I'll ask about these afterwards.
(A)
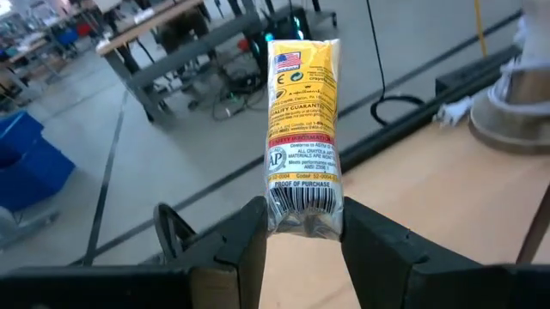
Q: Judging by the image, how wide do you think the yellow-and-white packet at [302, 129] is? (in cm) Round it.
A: 3
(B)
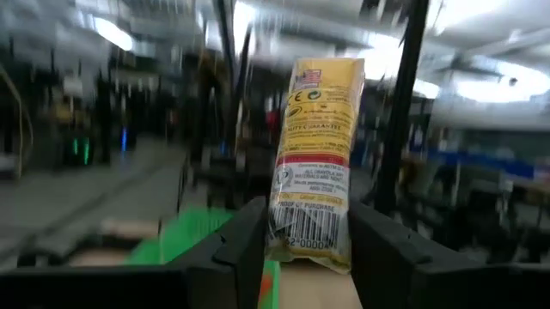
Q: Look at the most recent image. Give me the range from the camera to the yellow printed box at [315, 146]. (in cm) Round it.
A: 10
